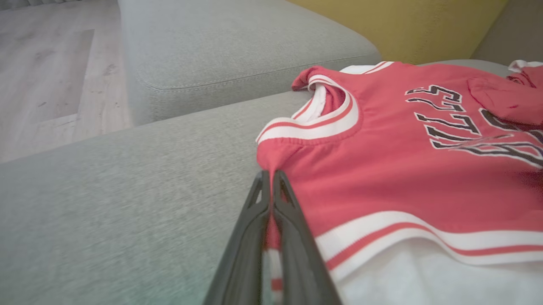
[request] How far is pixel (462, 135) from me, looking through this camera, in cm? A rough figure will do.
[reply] The estimated depth of pixel (462, 135) from the camera is 16 cm.
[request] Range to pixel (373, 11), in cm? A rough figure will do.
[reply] From the viewpoint of this photo, pixel (373, 11) is 52 cm away.
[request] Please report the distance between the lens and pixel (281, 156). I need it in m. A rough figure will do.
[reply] Measured from the camera, pixel (281, 156) is 0.12 m away.
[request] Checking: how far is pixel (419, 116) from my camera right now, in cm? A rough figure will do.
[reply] Pixel (419, 116) sits 18 cm from the camera.
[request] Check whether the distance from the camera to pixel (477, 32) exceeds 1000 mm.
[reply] no
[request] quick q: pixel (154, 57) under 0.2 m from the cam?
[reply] no
